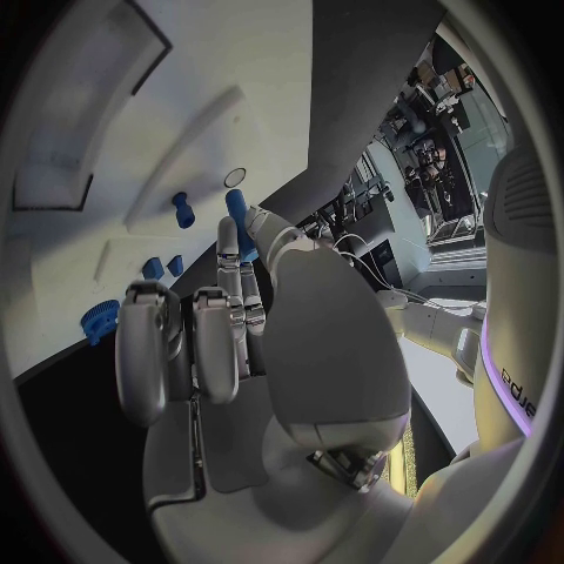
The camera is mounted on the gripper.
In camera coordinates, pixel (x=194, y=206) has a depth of 12.3 cm.
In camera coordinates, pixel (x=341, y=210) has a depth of 66.9 cm.
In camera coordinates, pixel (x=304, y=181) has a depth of 26.0 cm.
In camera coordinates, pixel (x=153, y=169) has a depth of 6.9 cm.
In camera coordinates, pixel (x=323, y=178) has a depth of 29.6 cm.
